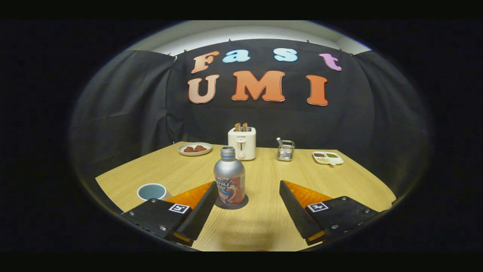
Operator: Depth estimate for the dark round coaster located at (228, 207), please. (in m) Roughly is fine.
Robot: 0.28 m.
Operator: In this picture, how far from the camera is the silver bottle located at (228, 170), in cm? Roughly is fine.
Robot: 25 cm.
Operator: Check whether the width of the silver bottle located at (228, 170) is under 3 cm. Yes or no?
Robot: No.
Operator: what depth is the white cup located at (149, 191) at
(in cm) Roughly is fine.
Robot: 18 cm.
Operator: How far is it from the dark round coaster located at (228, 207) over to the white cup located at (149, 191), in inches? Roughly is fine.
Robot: 8 in.
